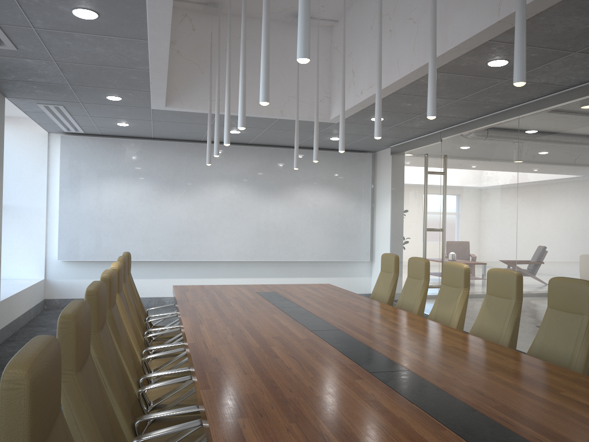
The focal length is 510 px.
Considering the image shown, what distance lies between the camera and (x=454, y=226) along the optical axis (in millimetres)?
8626

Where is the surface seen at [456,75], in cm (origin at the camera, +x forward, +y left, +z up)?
(577, -183, 165)

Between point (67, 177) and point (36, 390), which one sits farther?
point (67, 177)

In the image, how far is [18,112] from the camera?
9466mm

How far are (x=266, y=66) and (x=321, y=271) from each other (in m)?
8.36

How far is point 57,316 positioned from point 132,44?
20.4 feet

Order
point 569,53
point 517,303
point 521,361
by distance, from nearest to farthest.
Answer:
point 521,361 < point 517,303 < point 569,53

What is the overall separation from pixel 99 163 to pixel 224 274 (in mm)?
3422

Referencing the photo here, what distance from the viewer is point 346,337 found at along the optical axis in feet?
13.2

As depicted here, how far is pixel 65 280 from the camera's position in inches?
402

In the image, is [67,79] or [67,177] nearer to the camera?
[67,79]

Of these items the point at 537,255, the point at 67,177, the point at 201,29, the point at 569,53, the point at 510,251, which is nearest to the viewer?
the point at 569,53

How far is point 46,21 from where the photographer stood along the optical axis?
4437mm

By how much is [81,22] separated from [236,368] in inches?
131

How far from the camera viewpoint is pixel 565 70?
5.52 metres

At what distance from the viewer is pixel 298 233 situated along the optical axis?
37.0ft

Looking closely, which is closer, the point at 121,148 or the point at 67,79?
the point at 67,79

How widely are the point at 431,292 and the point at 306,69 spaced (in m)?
4.52

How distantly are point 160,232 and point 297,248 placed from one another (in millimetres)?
2945

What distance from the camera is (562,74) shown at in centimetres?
566

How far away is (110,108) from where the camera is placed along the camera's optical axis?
7.84m

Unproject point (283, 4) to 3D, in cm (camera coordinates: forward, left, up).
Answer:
(747, 16, 316)

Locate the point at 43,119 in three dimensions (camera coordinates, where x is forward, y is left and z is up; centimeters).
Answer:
(885, 436, 175)
